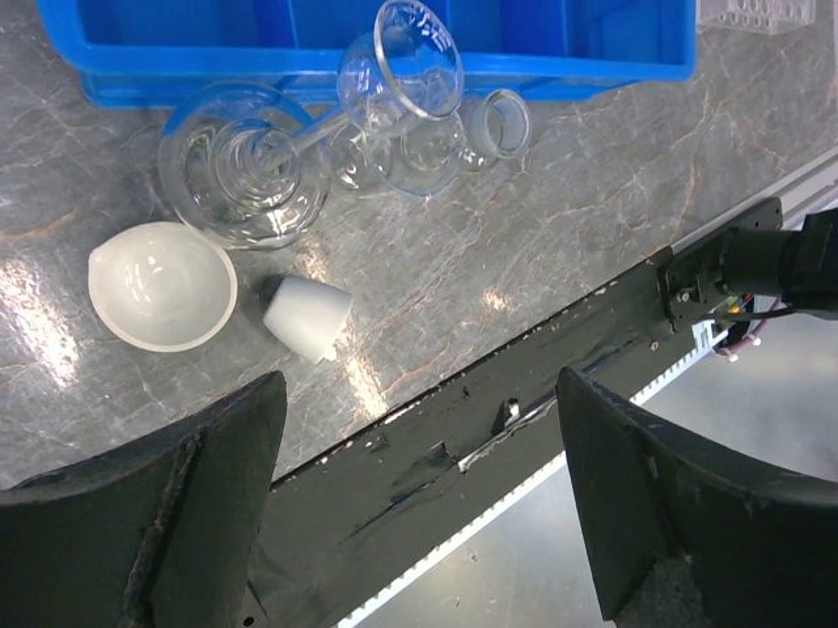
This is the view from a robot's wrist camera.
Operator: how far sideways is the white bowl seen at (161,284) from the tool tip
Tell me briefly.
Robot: About 13.0 cm to the left, I think.
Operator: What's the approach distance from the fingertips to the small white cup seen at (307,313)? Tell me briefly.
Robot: The small white cup seen at (307,313): 9.5 cm.
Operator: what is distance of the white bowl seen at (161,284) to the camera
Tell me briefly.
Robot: 25.3 cm, roughly.
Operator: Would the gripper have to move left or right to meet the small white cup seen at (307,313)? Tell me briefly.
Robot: Left, I think.
